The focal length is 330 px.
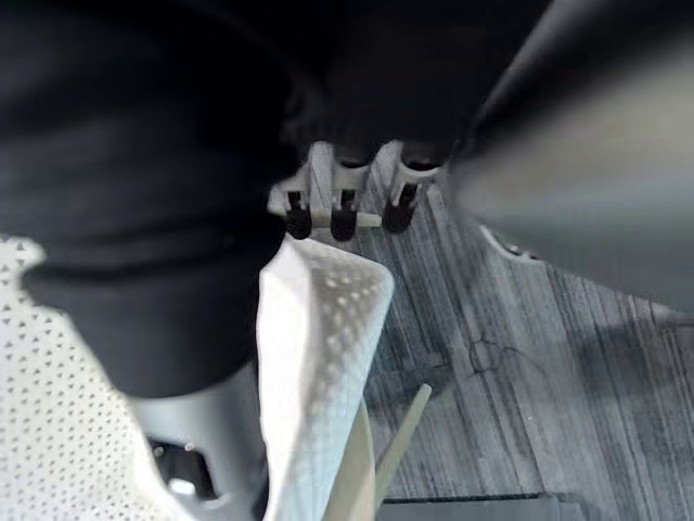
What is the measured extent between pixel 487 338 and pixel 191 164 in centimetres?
61.2

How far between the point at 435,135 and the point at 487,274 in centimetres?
52.4

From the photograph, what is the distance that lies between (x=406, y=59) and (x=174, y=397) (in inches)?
2.93

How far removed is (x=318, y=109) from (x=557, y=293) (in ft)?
1.91

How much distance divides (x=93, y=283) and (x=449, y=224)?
573 millimetres

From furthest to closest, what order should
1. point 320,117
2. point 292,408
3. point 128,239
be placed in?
1. point 292,408
2. point 320,117
3. point 128,239

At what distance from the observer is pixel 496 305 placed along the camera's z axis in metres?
0.56

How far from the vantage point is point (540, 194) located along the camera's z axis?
5.5cm

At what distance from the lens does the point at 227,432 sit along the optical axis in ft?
0.23

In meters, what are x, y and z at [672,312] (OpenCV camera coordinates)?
(0.480, 0.057, 0.463)

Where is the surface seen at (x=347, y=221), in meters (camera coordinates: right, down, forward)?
(0.005, -0.029, 0.186)

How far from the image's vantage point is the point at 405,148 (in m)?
0.11

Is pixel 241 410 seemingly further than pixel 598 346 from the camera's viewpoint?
No

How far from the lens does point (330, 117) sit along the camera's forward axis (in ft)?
0.24

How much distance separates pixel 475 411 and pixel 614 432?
8.17 inches

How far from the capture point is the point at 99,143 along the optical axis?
41 millimetres

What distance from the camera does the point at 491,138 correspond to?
0.197ft

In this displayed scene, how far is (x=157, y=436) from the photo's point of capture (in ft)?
0.22

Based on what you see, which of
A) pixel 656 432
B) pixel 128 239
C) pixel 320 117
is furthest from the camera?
pixel 656 432

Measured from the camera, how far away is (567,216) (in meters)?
0.05

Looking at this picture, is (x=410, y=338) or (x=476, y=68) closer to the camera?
(x=476, y=68)

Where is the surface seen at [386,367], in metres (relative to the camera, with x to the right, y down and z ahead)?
(0.098, 0.192, 0.665)
